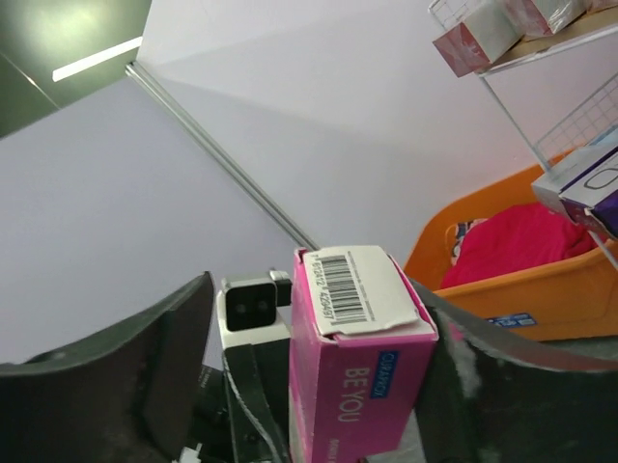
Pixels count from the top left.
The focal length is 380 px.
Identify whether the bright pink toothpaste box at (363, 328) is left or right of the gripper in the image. Right.
